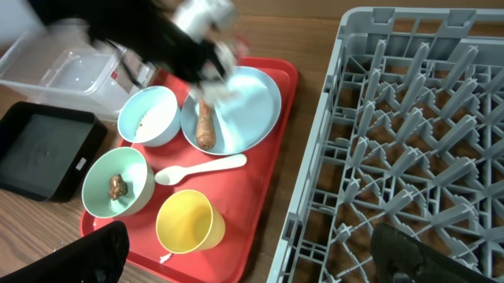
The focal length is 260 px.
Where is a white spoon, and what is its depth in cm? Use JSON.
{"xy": [201, 167], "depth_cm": 42.2}
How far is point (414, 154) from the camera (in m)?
0.28
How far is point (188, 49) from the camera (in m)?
0.32
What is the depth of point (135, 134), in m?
0.48
